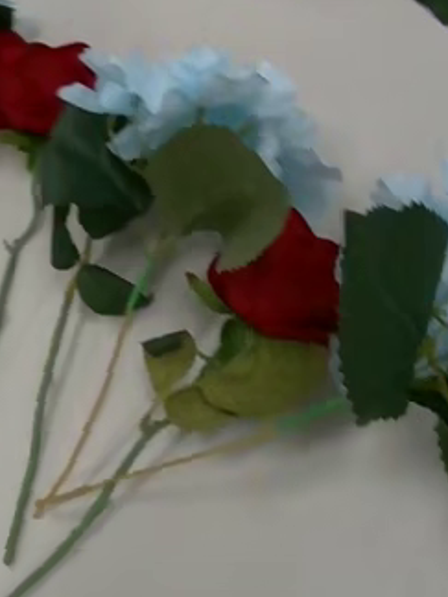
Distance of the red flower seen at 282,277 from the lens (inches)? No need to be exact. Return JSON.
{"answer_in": 15}
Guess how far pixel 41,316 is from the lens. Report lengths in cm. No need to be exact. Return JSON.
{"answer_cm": 48}
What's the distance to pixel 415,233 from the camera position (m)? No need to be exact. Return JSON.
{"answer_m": 0.28}
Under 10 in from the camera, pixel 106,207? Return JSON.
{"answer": false}
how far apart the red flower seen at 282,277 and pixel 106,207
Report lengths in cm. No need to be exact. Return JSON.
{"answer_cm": 12}
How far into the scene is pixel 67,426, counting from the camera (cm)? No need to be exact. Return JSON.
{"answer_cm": 44}
